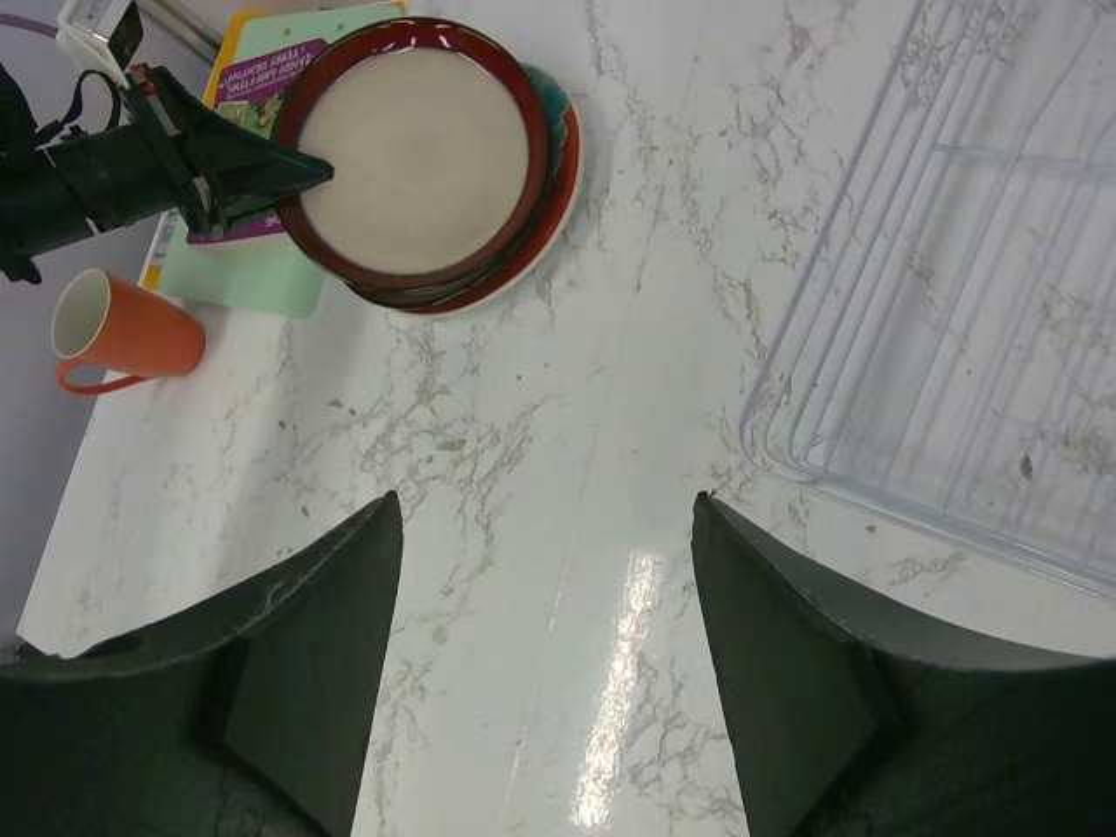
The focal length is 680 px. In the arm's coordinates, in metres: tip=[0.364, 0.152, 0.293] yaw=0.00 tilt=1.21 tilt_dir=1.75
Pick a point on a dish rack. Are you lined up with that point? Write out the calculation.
Dish rack: pixel (935, 387)
Going straight down, the gripper lands at: (764, 583)
Error right in the image: about 0.103 m
Error up in the image: about 0.100 m
Image right, in the arm's axes = (cos(yaw), sin(yaw)) = (cos(0.00), sin(0.00)) = (1.000, 0.000)
Image up, in the arm's axes = (-sin(yaw), cos(yaw)) = (0.000, 1.000)
Move = error right * image right + error up * image up = 0.103 * (1.000, 0.000) + 0.100 * (0.000, 1.000) = (0.103, 0.100) m
New position = tip + move = (0.364, 0.152) + (0.103, 0.100) = (0.467, 0.252) m
Length of the move = sqrt(0.103^2 + 0.100^2) = 0.144 m
Lined up (within 0.02 m)? 0.144 >= 0.02, so no
